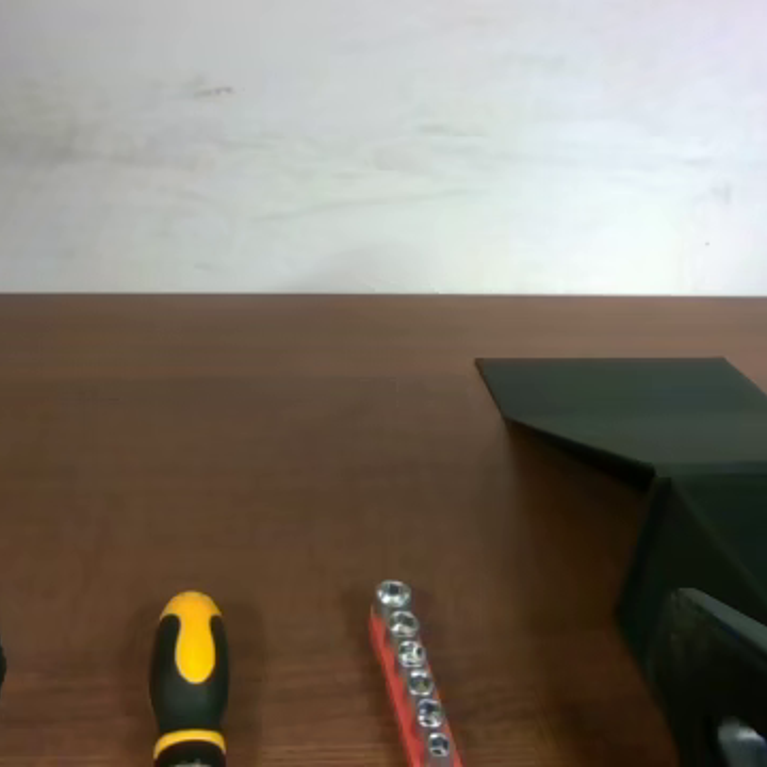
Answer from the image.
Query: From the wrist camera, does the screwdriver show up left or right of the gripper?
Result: Left.
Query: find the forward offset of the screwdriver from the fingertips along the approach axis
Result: ~10.9 centimeters.
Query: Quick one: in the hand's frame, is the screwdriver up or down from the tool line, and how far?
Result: Down by 13.0 centimeters.
